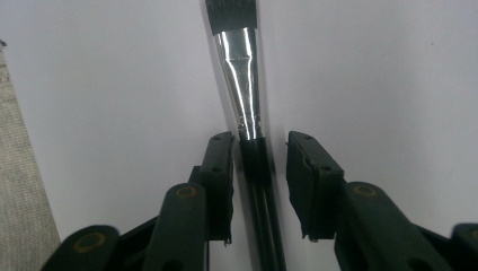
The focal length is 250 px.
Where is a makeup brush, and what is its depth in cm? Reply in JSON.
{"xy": [231, 14], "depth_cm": 8.9}
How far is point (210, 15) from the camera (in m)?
0.090
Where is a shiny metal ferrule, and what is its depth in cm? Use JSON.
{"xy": [235, 41], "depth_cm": 8.9}
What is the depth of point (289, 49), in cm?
11.0
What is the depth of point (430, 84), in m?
0.109
